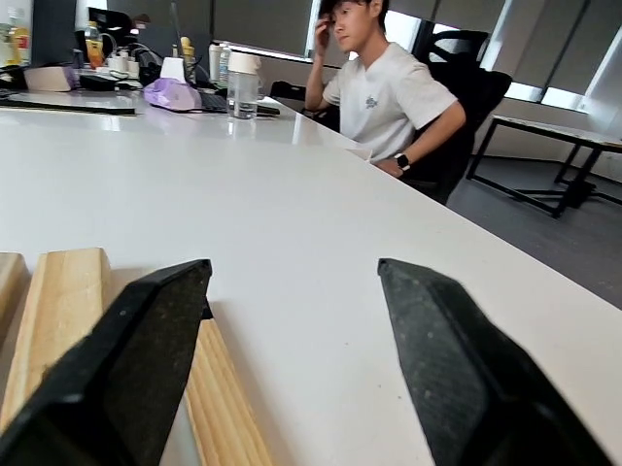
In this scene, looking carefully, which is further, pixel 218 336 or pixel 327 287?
pixel 327 287

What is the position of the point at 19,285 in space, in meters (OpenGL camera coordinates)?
(-0.164, -0.021, -0.168)

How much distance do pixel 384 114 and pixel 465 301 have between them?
1.02 metres

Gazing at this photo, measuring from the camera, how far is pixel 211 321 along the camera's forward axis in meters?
0.15

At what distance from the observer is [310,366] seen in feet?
0.52

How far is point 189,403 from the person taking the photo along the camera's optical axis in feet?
0.38

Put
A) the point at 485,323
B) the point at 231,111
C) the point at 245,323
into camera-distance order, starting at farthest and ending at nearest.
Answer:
the point at 231,111 > the point at 245,323 > the point at 485,323

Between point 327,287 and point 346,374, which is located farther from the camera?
point 327,287

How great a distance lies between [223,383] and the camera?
12.5 cm

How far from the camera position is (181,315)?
8.0 centimetres

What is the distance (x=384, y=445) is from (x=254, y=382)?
6.5 cm

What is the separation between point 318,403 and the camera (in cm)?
14.1

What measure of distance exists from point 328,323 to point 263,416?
0.228 feet

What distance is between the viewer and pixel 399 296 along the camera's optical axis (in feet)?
0.28

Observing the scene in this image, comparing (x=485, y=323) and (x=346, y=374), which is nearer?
(x=485, y=323)

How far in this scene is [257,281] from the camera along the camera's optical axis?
0.700 ft

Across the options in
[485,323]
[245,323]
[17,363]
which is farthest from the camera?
[245,323]

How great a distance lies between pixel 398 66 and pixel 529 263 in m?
0.84

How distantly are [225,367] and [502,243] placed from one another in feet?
1.11

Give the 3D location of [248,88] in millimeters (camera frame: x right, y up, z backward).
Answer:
(-145, 404, -742)

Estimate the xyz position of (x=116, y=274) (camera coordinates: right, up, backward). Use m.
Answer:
(-0.125, -0.016, -0.195)

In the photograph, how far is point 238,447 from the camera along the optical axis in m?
0.11

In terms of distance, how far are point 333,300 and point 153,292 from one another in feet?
0.50
